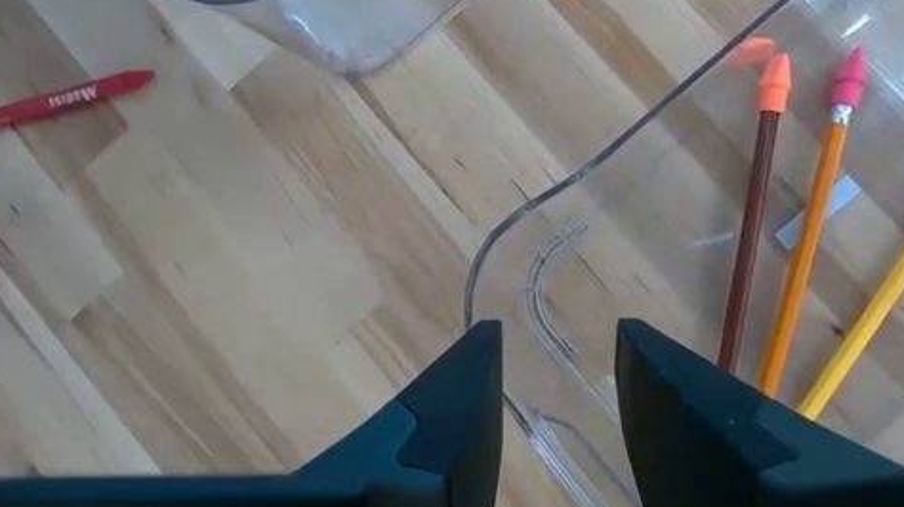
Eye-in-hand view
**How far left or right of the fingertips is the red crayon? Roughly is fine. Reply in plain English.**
Taken left-right from the claw, the red crayon is located 0.21 m left.

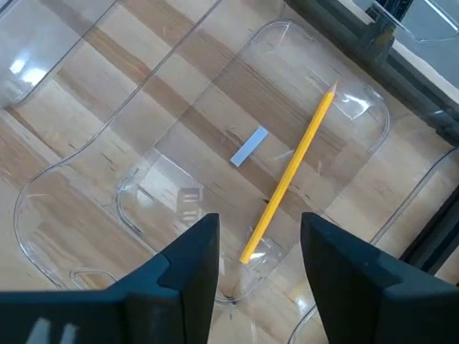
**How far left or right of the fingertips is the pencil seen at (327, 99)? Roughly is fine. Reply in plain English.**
Taken left-right from the claw, the pencil seen at (327, 99) is located 0.07 m right.

